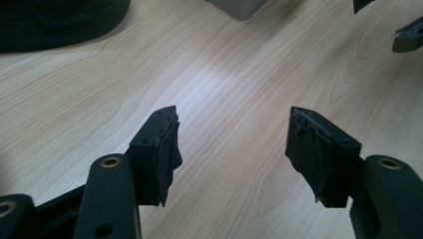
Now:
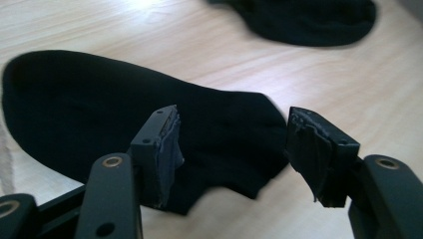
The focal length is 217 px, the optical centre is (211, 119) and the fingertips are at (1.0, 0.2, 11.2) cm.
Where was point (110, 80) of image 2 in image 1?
out of view
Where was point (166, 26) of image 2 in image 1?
out of view
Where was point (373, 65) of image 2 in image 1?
[136, 49]
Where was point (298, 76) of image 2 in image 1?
[33, 87]
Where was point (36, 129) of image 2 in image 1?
out of view
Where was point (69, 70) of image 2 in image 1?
out of view
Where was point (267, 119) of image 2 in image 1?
out of view
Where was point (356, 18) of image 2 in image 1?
[99, 5]
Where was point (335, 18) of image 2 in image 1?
[81, 8]
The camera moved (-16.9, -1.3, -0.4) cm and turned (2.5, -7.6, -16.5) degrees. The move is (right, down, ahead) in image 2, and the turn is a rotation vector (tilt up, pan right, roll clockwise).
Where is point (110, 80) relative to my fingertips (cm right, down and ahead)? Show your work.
Match in image 1: out of view, so can't triangulate
Depth by eye ~ 14.0 cm
Right of the camera = (x - centre x) * depth / focal length = (110 - 211) * 14.0 / 217 = -6.5 cm
Down from the camera = (y - centre y) * depth / focal length = (80 - 119) * 14.0 / 217 = -2.5 cm
From the fingertips = (right, down, depth) - fingertips = (-6.5, -2.5, 14.0) - (1.0, 0.2, 11.2) = (-7.5, -2.7, 2.8) cm
Is that point where the fingertips would close? no
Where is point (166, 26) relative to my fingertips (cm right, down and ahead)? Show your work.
Match in image 1: out of view, so can't triangulate
Depth by eye ~ 17.4 cm
Right of the camera = (x - centre x) * depth / focal length = (166 - 211) * 17.4 / 217 = -3.6 cm
Down from the camera = (y - centre y) * depth / focal length = (26 - 119) * 17.4 / 217 = -7.5 cm
From the fingertips = (right, down, depth) - fingertips = (-3.6, -7.5, 17.4) - (1.0, 0.2, 11.2) = (-4.6, -7.7, 6.2) cm
Is that point where the fingertips would close? no
